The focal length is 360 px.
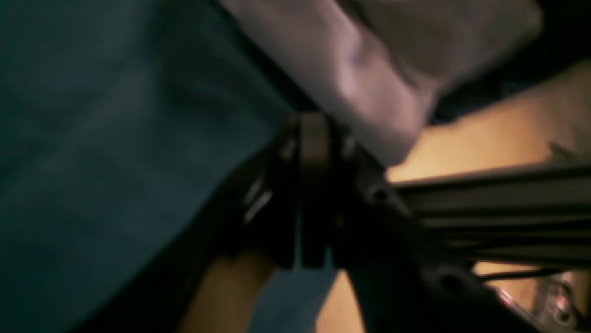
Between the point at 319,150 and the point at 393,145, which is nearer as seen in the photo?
the point at 319,150

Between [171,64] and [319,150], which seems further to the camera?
[171,64]

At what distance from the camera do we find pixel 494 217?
0.265m

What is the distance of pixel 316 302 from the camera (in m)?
0.221

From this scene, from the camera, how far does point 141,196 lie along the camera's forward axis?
0.180 meters

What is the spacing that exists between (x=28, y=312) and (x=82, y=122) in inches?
3.33

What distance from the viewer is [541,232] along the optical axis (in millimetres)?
238

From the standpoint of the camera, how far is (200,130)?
0.197 metres

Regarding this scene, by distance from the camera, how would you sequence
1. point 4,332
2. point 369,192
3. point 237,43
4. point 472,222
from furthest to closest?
point 472,222
point 237,43
point 4,332
point 369,192

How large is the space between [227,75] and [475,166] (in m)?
1.545

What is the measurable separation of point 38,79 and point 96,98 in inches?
0.91

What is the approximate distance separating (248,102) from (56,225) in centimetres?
11.1

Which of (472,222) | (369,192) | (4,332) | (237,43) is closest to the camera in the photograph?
(369,192)

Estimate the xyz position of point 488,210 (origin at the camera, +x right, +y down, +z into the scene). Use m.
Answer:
(0.150, 0.034, 0.272)

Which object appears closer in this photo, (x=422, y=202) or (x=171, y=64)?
(x=171, y=64)

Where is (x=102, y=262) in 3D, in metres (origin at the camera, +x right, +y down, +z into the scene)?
(-0.088, 0.044, 0.169)

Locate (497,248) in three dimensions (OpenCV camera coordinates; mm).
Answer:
(156, 63, 270)

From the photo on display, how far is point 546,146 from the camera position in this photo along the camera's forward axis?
1.826 metres

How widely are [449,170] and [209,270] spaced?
150.9cm

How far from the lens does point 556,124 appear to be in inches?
74.81

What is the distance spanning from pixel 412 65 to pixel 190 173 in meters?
0.165

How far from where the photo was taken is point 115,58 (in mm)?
182

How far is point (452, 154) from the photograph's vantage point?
1.455 m
